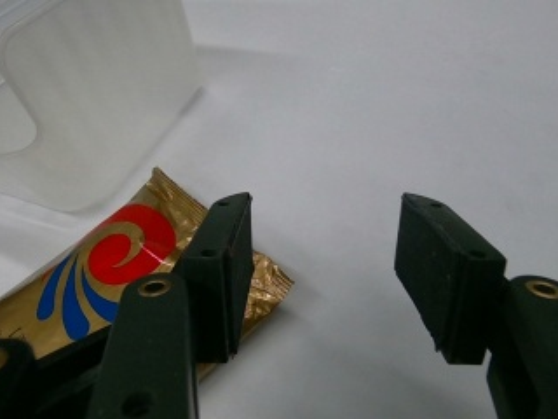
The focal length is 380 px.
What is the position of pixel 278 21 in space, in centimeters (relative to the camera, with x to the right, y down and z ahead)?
(0.0, -15.1, 30.4)

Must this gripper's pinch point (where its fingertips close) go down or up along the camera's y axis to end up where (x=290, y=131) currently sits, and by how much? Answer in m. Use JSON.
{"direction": "up", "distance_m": 0.051}

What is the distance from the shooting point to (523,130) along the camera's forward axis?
0.185m

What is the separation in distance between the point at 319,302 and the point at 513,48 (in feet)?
0.665

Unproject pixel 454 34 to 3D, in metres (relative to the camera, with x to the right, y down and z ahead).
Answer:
(0.117, -0.117, 0.248)

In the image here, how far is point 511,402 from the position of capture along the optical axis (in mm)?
62

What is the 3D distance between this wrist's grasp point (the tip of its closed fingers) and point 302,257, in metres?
0.055

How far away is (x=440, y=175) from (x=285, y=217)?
76mm

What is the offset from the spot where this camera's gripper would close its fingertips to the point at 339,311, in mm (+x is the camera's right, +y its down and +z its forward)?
(11, 33, 34)

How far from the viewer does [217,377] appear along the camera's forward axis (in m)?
0.140

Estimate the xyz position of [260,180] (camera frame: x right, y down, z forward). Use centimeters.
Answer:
(-0.9, -1.5, 19.8)

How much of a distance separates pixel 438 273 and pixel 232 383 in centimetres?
9.3

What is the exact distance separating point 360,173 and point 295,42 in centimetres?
14.2

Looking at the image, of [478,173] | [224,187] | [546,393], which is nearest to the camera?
[546,393]

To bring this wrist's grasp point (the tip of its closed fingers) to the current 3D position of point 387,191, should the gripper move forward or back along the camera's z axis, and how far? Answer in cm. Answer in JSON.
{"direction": "forward", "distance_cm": 6.6}

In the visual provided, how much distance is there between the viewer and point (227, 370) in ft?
0.463

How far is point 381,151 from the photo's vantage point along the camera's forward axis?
194 millimetres

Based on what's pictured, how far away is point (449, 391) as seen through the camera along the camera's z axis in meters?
0.122

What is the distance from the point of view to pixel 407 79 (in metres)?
0.227

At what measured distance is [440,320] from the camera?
76mm

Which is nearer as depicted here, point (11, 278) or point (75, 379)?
point (75, 379)

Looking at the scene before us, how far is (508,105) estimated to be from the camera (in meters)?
0.197

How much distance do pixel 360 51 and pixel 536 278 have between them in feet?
0.730

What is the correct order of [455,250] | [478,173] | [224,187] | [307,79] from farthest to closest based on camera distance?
[307,79]
[224,187]
[478,173]
[455,250]

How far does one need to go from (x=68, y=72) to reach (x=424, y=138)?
17.1 centimetres

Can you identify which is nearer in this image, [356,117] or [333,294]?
[333,294]

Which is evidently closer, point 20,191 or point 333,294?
point 333,294
